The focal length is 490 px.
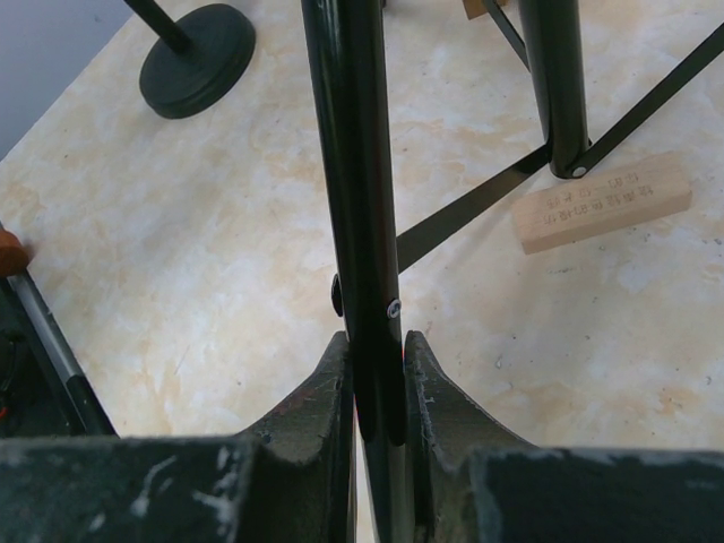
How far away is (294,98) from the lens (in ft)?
1.166

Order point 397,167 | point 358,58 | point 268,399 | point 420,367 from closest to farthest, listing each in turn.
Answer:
point 358,58
point 420,367
point 268,399
point 397,167

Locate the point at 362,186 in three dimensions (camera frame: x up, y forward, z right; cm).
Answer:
(1.6, 9.3, 0.0)

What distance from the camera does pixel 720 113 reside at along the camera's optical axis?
8.59 inches

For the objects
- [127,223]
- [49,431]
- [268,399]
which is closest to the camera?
[268,399]

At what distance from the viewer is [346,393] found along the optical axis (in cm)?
9.6

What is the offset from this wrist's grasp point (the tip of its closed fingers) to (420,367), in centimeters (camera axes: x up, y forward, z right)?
(0.0, -3.8, 0.6)

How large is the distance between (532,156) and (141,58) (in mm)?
400

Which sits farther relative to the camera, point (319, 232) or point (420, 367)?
point (319, 232)

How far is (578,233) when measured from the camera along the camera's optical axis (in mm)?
219

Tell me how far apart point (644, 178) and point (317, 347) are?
18.1 cm

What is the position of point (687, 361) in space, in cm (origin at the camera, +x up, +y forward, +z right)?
(-3.6, 18.6, 13.2)

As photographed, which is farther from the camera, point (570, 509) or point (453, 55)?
point (453, 55)

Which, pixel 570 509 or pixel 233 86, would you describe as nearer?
pixel 570 509

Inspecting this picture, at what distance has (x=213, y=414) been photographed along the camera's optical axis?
0.281 metres

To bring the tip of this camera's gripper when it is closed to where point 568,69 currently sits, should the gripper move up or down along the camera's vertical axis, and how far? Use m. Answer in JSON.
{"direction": "up", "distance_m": 0.097}

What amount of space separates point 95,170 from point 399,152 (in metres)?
0.285

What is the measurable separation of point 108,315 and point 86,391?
53mm

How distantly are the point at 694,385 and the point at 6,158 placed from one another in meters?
0.603

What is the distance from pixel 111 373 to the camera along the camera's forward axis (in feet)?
1.080

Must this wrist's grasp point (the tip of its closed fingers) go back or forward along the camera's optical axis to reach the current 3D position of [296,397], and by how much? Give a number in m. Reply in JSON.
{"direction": "back", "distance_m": 0.055}

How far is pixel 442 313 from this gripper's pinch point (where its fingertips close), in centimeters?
9.9

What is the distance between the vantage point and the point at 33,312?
1.264 feet

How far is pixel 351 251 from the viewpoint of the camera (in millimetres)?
101

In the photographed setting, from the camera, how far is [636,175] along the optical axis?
8.30 inches

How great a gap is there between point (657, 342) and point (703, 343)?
0.017 meters

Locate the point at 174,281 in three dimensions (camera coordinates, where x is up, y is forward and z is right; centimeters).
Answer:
(-0.7, 33.7, -12.4)
